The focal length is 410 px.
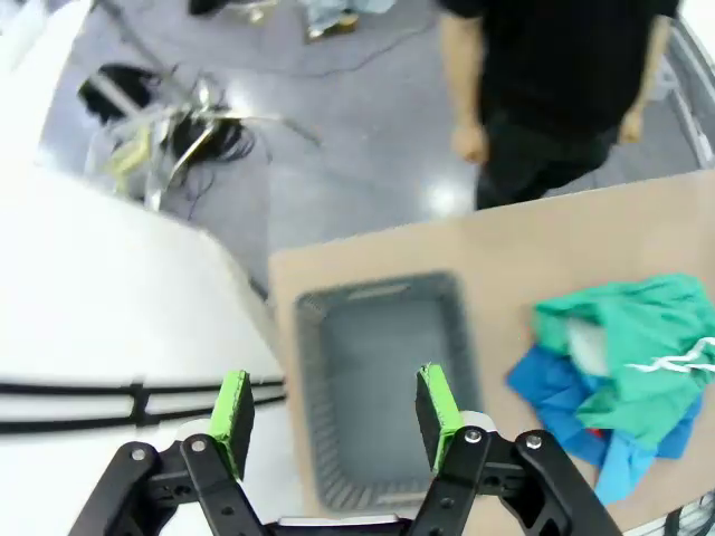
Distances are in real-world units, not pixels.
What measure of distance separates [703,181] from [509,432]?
61.1 cm

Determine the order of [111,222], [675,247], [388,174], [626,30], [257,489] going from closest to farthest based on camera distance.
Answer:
[626,30] < [675,247] < [257,489] < [111,222] < [388,174]

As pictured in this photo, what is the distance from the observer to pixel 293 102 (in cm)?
182.1

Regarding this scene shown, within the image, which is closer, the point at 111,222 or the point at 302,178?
the point at 111,222

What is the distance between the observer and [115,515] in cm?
6.8

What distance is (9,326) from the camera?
1.654 ft

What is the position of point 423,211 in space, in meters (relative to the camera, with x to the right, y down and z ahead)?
(0.260, -0.228, 1.574)

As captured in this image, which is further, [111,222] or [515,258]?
[111,222]

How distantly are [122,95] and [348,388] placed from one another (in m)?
2.07

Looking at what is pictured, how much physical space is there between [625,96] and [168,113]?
6.682 ft

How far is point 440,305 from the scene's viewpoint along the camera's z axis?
2.007ft

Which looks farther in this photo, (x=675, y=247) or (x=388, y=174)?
(x=388, y=174)

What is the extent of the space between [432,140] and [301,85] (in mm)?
722

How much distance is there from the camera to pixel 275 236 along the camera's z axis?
1.67m

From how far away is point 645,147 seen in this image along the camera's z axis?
1.48 metres

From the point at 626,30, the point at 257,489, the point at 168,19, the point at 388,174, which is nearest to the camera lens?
the point at 626,30

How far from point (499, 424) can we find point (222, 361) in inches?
33.19

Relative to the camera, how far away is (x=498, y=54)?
0.58m

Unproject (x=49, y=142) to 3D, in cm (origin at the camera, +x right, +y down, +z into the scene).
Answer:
(-204.1, -84.3, 203.9)

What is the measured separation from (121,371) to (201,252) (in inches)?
35.35

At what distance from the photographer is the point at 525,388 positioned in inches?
21.70

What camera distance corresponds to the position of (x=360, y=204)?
1.63 m

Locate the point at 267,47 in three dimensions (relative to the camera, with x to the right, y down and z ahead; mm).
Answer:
(-494, -1216, 1959)
